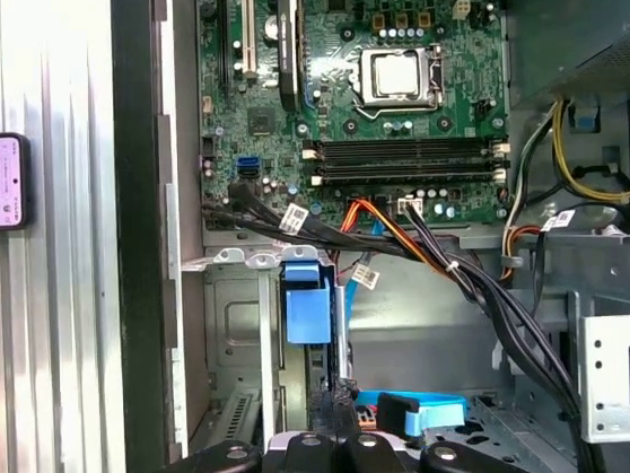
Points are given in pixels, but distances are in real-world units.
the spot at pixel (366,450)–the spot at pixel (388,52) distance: 12.6 in
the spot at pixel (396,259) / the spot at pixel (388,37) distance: 7.1 in
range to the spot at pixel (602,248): 9.9 in
